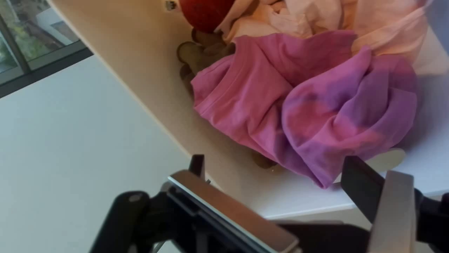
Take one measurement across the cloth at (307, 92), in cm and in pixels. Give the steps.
Real size ≈ 18.1 cm
Edges: (234, 54), (398, 141)
Size in the image = sqrt((398 - 234)^2 + (141 - 54)^2) = 186 px
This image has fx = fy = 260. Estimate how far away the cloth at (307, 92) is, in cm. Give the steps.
Distance from the camera = focal length * real size / size in the image = 260 * 18.1 / 186 = 25.3 cm
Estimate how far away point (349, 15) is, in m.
0.291
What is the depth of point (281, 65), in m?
0.293
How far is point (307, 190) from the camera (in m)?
0.302
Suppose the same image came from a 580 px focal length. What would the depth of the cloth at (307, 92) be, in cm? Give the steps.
Distance from the camera = focal length * real size / size in the image = 580 * 18.1 / 186 = 56.4 cm
